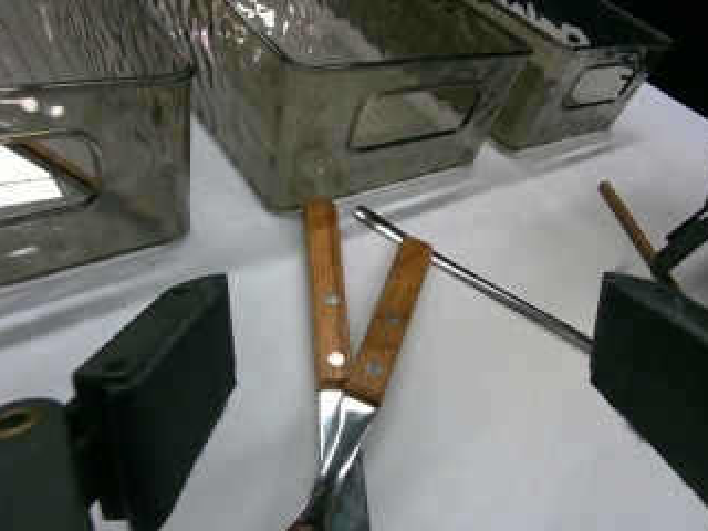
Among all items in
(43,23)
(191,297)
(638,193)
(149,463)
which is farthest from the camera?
(638,193)

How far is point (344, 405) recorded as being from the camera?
0.161 meters

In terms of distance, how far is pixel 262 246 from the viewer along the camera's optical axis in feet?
0.710

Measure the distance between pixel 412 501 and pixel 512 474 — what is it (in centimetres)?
4.0

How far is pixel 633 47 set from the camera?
12.38 inches

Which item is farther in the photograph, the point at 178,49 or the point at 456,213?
the point at 456,213

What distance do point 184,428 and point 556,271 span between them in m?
0.224

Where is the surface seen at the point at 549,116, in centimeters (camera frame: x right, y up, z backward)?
(13.2, 10.0, -31.5)

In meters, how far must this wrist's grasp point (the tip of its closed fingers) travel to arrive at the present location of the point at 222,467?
0.088

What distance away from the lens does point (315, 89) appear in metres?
0.186

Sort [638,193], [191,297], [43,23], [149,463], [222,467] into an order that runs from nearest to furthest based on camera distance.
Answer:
[149,463]
[191,297]
[222,467]
[43,23]
[638,193]

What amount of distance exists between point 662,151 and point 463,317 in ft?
1.008

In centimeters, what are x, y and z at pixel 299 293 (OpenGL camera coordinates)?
(-2.3, -1.2, -20.4)

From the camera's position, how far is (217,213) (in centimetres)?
22.4

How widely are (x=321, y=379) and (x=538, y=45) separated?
0.777 feet

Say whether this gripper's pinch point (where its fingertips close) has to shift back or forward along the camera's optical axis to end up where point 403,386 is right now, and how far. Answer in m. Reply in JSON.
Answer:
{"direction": "forward", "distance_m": 0.072}

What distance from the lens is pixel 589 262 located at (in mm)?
266

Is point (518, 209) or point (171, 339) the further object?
point (518, 209)

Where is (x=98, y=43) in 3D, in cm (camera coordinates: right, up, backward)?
(-12.6, 11.0, -24.1)

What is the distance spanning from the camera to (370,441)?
166mm

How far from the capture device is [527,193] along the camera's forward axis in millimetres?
300

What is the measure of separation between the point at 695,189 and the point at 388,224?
0.283 metres

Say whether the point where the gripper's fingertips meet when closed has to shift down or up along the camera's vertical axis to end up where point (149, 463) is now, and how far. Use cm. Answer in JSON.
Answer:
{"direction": "down", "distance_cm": 2.1}

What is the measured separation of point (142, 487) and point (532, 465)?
0.488ft

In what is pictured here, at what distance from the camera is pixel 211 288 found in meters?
0.091

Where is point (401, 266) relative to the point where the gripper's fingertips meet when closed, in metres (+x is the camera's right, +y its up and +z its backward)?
(0.006, 0.006, -0.097)
